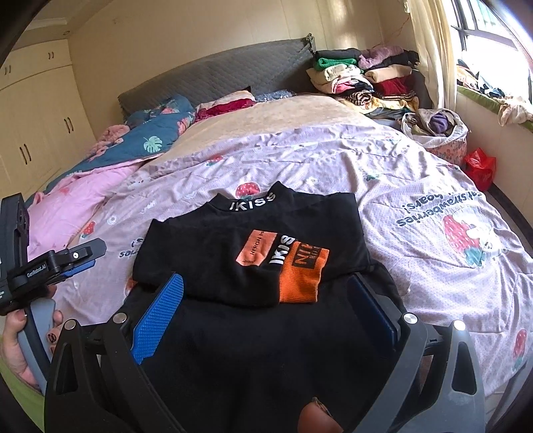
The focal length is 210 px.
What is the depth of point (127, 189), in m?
0.616
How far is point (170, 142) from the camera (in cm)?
104.3
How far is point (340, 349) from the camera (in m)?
0.171
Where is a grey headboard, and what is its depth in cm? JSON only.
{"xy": [217, 77], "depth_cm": 160.5}
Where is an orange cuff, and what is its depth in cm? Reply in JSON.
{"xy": [301, 276], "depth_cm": 25.1}
